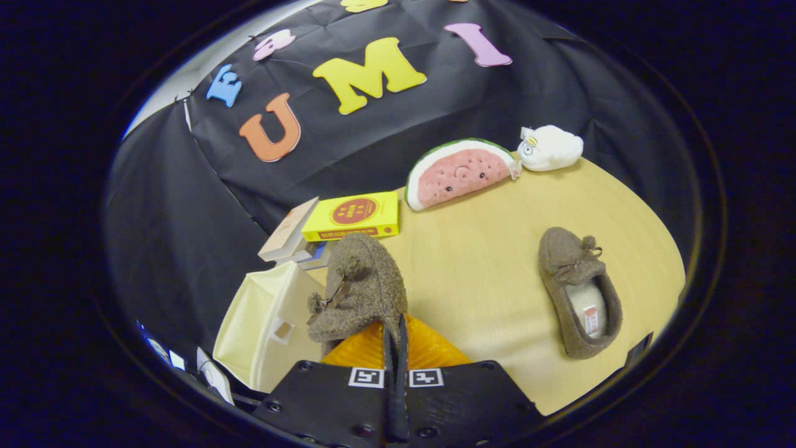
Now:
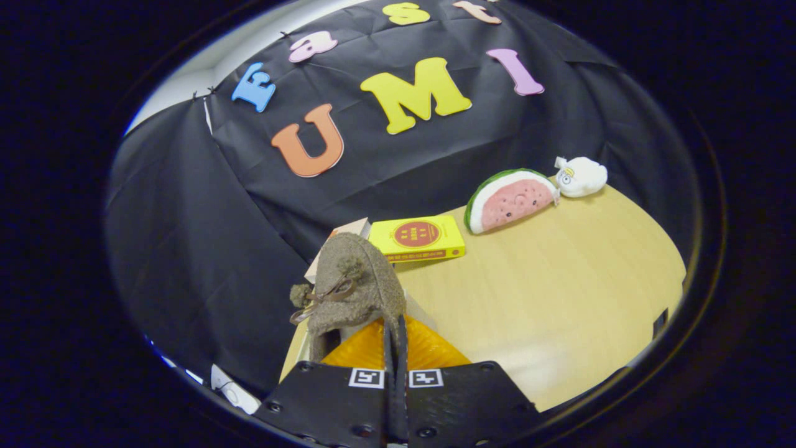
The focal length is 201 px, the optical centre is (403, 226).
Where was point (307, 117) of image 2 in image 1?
[268, 107]
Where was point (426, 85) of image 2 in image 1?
[376, 64]
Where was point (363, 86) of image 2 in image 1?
[315, 72]
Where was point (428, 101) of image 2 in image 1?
[379, 79]
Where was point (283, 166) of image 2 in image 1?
[250, 153]
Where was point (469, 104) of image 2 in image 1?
[423, 79]
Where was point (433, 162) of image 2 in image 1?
[385, 139]
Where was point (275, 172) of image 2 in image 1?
[243, 159]
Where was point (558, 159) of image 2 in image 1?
[523, 129]
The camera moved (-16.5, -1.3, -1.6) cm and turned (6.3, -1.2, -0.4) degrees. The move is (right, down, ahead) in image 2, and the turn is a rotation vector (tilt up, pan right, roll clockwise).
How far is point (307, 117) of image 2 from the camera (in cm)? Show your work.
Match in image 1: (268, 107)
Lens distortion: too large to triangulate
Depth ≈ 63.3 cm
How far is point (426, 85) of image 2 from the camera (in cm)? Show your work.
Match in image 1: (376, 64)
Lens distortion: too large to triangulate
Depth ≈ 56.1 cm
